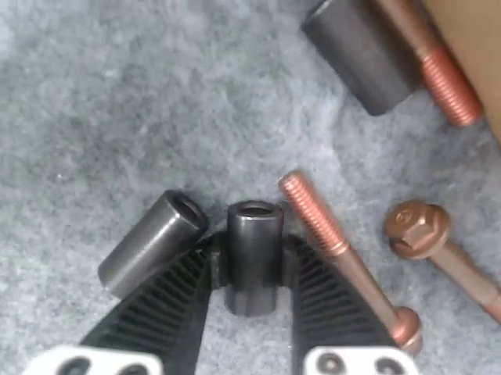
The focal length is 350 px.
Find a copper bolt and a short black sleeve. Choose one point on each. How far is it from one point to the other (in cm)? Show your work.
Copper bolt: pixel (344, 258), depth ≈ 12.1 cm
Short black sleeve: pixel (254, 238), depth ≈ 10.8 cm
Gap across the image ≈ 3.2 cm
Depth gap = 12.1 - 10.8 = 1.3 cm
Straight-line distance = sqrt(gap across the image^2 + depth gap^2) = sqrt(3.2^2 + 1.3^2) = 3.5 cm
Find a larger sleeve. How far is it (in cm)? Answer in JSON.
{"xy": [360, 51], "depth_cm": 9.6}
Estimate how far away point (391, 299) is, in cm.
13.0
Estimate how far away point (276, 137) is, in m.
0.116
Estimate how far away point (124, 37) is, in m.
0.108
